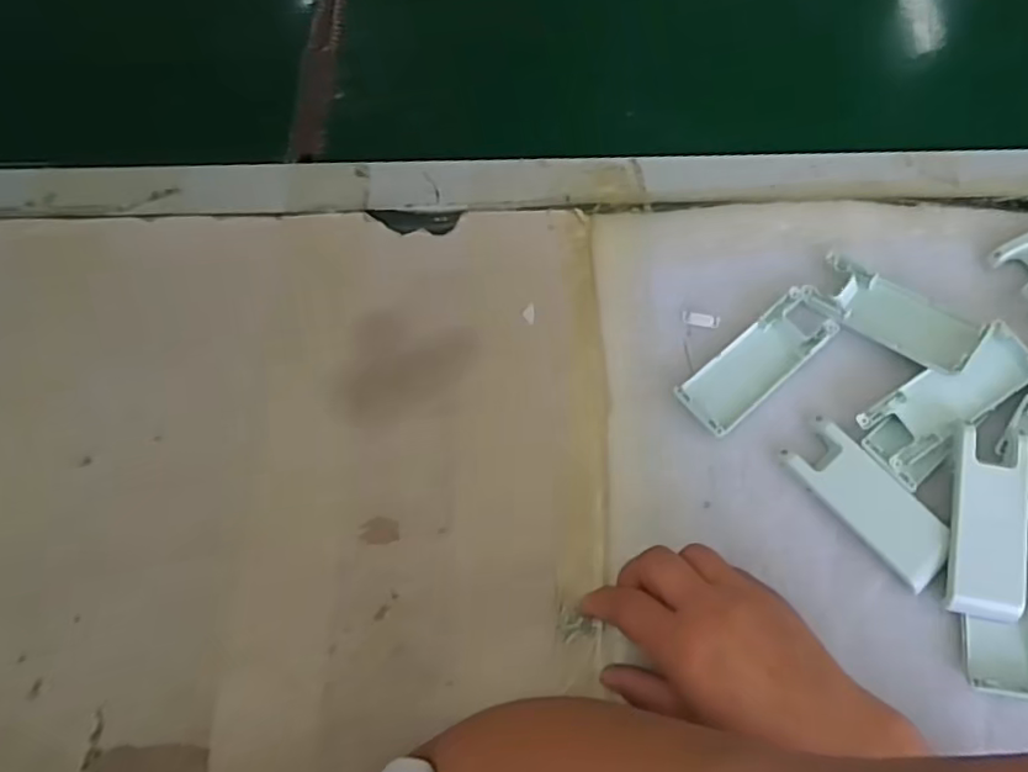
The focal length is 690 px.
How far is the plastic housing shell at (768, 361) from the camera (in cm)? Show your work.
Opposite edges: (694, 417), (829, 299)
Physical size: about 10.8 cm
Size in the image = sqrt((829 - 694)^2 + (417 - 299)^2) = 179 px
Distance = focal length * physical size / size in the image = 690 * 10.8 / 179 = 41.6 cm
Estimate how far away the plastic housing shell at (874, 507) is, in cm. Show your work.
Opposite edges: (783, 450), (923, 588)
Physical size: about 11.0 cm
Size in the image = sqrt((923 - 783)^2 + (588 - 450)^2) = 197 px
Distance = focal length * physical size / size in the image = 690 * 11.0 / 197 = 38.5 cm
